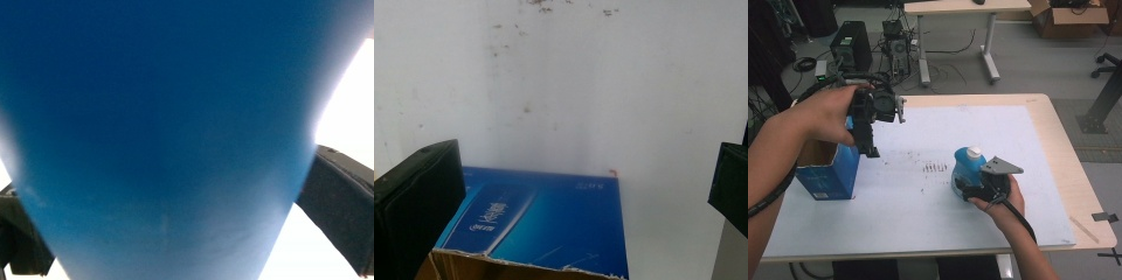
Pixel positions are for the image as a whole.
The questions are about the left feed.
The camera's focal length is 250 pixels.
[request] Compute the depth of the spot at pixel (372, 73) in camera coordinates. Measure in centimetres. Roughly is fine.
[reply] 28 centimetres
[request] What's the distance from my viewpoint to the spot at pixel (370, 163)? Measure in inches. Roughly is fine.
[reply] 8 inches
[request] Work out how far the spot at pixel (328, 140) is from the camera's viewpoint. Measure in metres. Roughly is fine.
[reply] 0.21 metres
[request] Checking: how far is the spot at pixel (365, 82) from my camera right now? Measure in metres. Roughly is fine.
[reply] 0.27 metres
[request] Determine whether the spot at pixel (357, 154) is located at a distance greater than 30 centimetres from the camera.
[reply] No
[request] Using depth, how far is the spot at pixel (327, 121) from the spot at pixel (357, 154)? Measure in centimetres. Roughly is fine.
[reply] 4 centimetres
